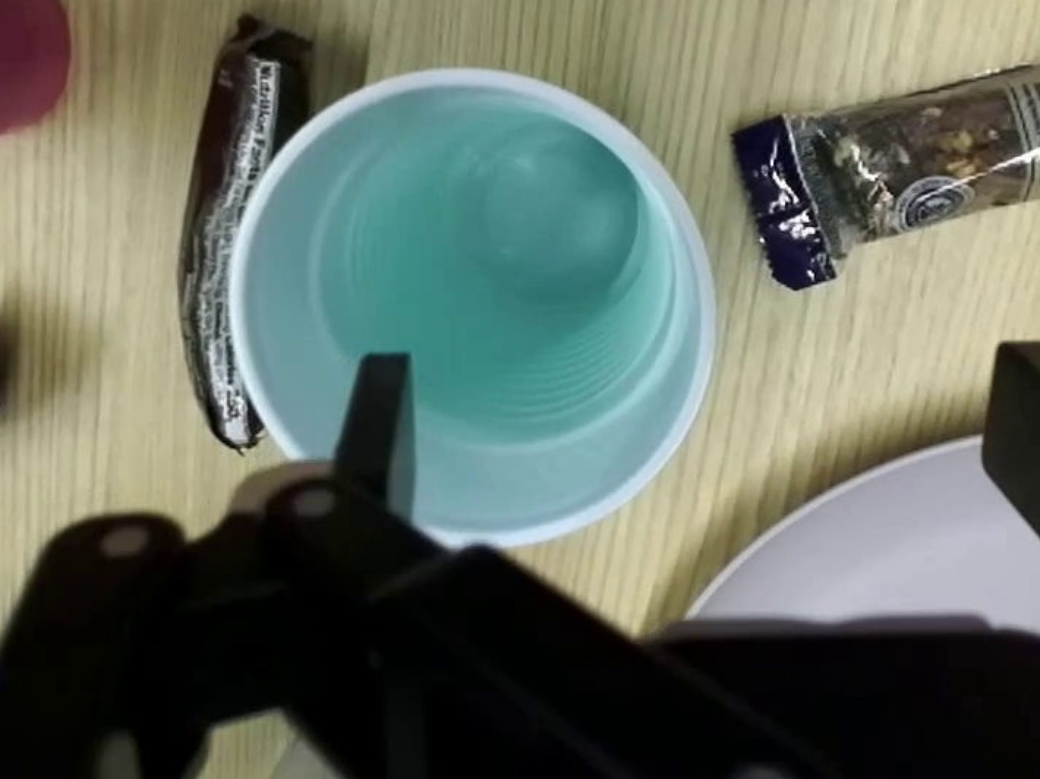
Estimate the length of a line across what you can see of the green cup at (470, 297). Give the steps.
True size ≈ 9.2 cm
Opposite edges: (259, 182), (693, 418)
Size in pixels = √((693 - 259)² + (418 - 182)²) = 494 px
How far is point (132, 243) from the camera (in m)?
0.341
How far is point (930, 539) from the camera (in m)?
0.311
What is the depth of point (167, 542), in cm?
10.9
